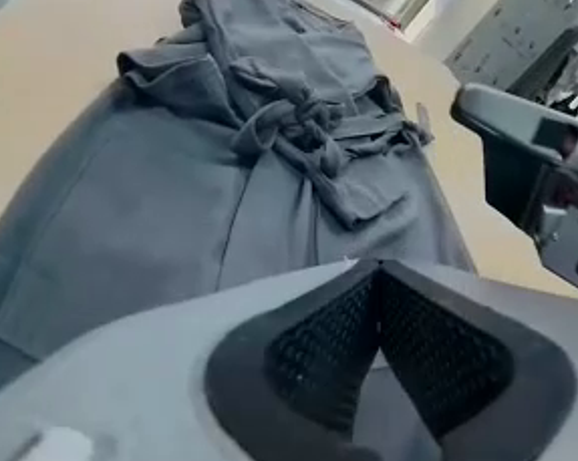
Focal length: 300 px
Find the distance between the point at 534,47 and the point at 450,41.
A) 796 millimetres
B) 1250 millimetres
A
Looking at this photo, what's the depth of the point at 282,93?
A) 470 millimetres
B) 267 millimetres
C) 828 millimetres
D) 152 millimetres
B
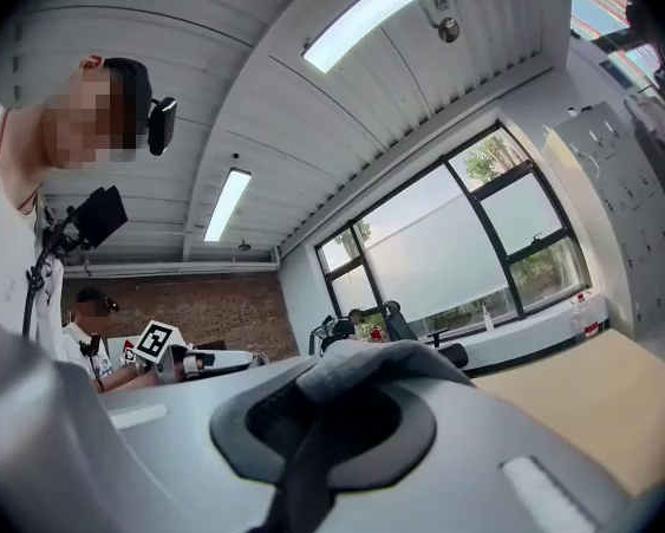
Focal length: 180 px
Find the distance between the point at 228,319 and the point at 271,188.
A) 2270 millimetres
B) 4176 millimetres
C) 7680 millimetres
A
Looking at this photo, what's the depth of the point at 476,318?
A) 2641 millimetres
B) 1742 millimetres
B
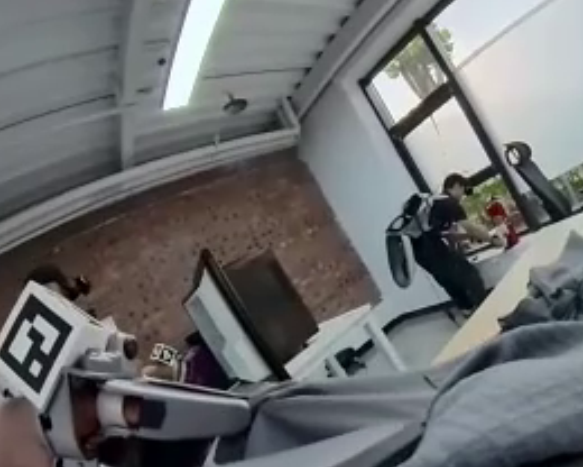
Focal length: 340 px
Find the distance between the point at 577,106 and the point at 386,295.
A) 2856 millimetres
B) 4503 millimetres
A
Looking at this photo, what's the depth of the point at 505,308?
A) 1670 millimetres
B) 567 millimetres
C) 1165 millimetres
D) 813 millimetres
B
